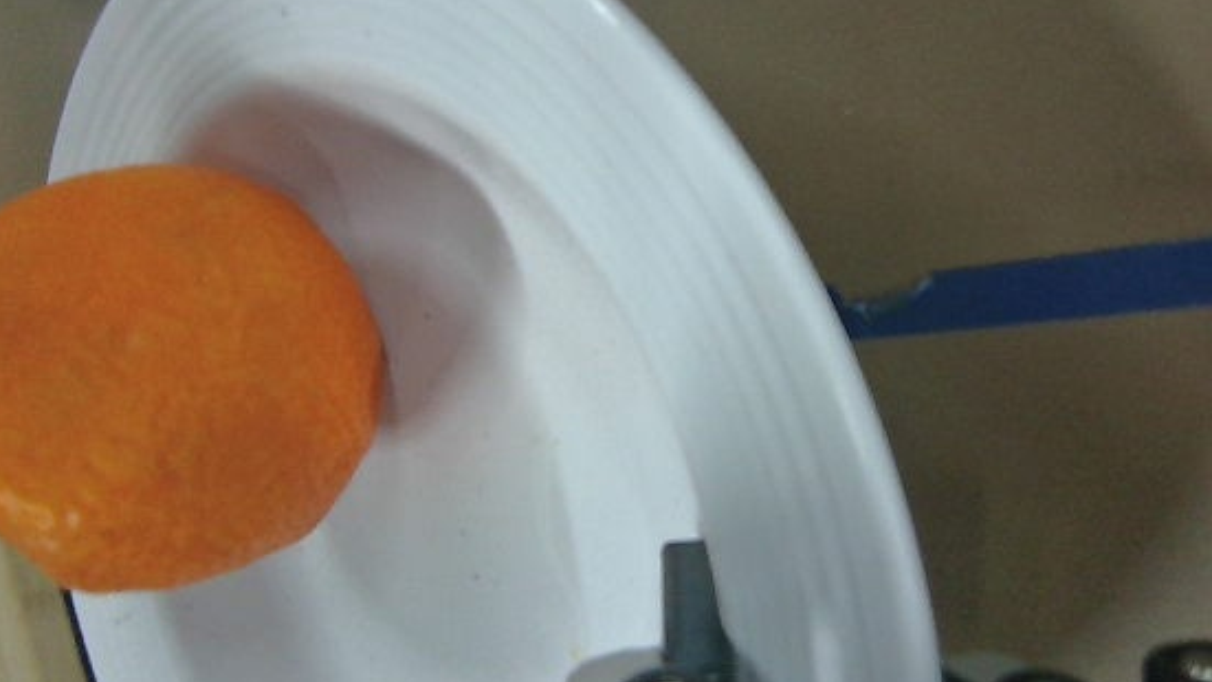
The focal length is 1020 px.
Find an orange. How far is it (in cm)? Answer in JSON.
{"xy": [163, 346], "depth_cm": 15.4}
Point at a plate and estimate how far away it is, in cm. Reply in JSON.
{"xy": [623, 368], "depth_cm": 15.9}
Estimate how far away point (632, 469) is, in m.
0.162
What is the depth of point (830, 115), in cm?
16.5
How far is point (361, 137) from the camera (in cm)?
16.5
